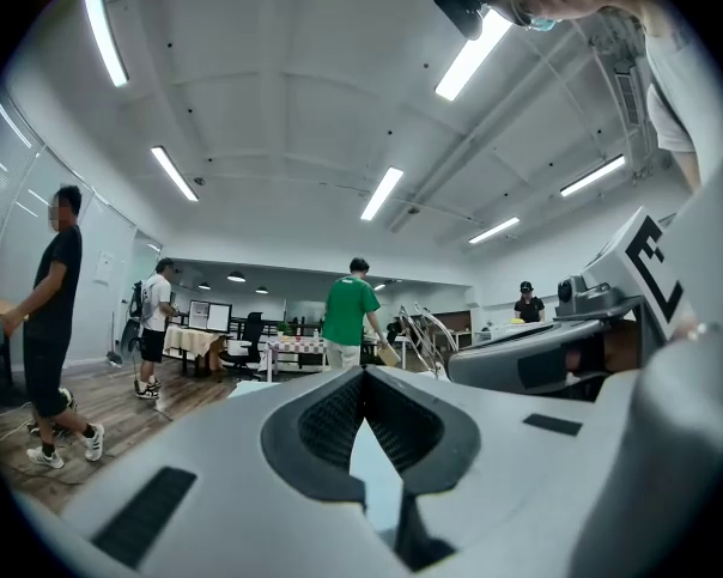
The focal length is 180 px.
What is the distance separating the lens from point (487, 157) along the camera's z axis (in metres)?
2.000

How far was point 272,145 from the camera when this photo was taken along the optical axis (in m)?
2.158

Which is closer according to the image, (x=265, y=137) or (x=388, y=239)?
(x=265, y=137)

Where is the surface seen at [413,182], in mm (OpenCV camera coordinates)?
(931, -1881, 2840)

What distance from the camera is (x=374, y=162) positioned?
2507 millimetres

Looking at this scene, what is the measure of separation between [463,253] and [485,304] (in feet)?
5.296

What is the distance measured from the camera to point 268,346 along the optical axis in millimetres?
2209

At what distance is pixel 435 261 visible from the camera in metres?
4.520

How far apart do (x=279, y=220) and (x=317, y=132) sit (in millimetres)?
2019

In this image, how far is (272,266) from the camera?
334.5cm

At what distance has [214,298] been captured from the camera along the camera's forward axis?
5119 millimetres

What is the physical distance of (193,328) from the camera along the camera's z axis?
2.109 metres

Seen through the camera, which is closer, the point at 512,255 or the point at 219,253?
the point at 219,253

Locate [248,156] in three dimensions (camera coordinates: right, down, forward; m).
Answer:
(-1.895, -2.209, 2.278)

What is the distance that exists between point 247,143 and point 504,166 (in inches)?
161.05

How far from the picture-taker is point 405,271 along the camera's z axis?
13.754ft

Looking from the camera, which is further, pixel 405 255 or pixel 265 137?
pixel 405 255

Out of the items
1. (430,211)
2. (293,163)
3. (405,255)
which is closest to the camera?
(293,163)

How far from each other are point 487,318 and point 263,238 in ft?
19.373

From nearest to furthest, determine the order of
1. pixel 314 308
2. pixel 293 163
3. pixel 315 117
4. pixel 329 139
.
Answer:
pixel 315 117 → pixel 329 139 → pixel 293 163 → pixel 314 308

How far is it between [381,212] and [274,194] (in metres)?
2.308

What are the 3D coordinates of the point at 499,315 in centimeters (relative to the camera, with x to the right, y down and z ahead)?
(362.0, 72.7, 408.6)

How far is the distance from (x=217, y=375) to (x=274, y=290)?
12.440ft
